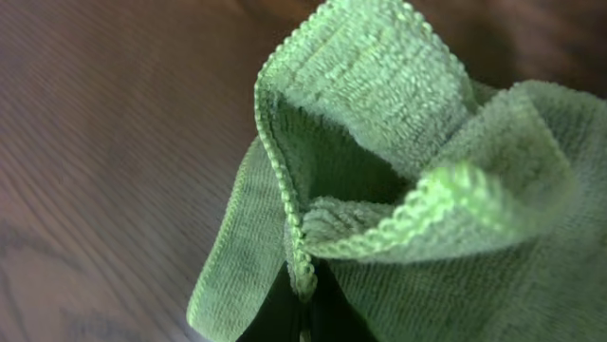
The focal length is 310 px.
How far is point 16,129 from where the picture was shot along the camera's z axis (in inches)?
8.30

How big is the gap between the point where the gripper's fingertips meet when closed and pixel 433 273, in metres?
0.060

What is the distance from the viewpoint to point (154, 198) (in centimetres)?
17.4

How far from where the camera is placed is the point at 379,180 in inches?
4.95

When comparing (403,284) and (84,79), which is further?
(84,79)

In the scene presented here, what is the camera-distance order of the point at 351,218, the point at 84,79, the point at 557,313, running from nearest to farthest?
the point at 351,218, the point at 557,313, the point at 84,79

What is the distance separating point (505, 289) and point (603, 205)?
4.5cm

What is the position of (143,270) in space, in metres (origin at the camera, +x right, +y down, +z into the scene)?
(-0.089, 0.057, 0.174)

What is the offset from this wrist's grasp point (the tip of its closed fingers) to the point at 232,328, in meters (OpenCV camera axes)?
(-0.031, 0.039, 0.048)

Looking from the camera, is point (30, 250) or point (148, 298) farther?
point (30, 250)

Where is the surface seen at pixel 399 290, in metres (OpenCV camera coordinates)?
(0.040, 0.048, 0.123)

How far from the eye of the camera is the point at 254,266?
0.141 meters

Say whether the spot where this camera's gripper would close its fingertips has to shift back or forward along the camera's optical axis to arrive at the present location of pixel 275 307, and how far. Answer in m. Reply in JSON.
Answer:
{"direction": "back", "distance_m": 0.030}

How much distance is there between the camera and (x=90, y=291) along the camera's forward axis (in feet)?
0.606

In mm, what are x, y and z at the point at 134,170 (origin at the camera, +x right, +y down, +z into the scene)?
(-97, 1, 179)

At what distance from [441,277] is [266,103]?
9.6 centimetres

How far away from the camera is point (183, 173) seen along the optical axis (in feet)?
0.555

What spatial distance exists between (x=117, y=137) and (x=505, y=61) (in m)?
0.205

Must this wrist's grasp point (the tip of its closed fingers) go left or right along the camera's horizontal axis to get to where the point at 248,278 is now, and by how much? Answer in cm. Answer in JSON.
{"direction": "left", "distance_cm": 2.4}

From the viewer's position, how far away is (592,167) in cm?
11.0

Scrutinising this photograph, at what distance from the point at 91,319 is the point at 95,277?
0.025m

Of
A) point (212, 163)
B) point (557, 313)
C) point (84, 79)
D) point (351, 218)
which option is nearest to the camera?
point (351, 218)

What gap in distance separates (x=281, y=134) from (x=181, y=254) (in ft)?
0.334

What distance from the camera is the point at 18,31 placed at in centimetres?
21.5

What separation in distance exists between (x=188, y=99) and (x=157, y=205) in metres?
0.062

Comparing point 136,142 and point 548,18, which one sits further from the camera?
point 136,142

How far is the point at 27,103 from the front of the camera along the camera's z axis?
0.209 m
